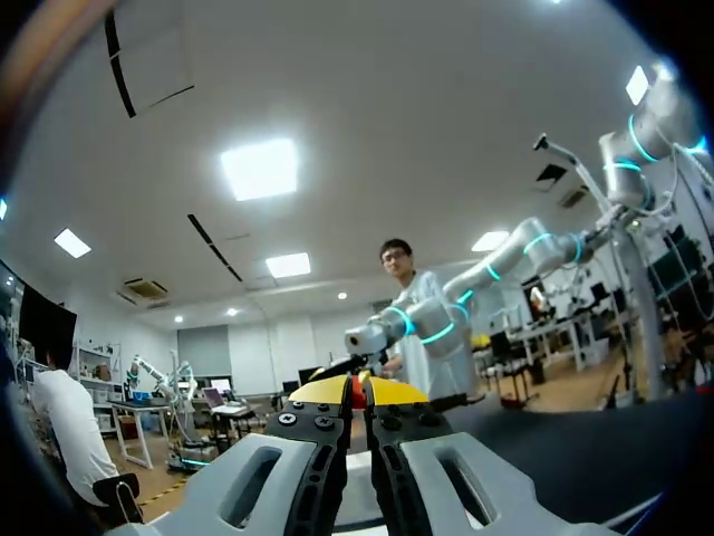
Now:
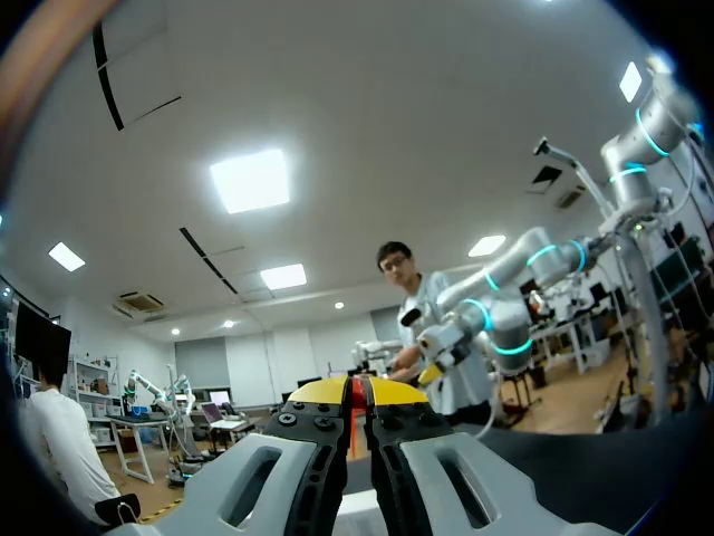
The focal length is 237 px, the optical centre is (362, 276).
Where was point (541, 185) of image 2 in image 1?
[545, 184]
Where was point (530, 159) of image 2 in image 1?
[534, 156]
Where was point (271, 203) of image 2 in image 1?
[278, 192]
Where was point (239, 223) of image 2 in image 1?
[246, 211]
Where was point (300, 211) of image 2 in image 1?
[307, 200]
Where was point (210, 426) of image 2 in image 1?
[211, 410]
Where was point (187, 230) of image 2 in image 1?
[195, 217]
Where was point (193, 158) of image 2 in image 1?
[203, 146]
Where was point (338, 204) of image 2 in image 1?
[344, 195]
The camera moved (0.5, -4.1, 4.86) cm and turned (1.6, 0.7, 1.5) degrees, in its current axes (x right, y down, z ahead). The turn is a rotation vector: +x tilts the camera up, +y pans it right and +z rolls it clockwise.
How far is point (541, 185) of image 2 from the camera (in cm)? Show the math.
Match in image 1: (545, 184)
Lens distortion: too large to triangulate
Estimated depth ≈ 266.3 cm
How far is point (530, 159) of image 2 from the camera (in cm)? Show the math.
Match in image 1: (534, 156)
Lens distortion: too large to triangulate
Estimated depth ≈ 212.0 cm
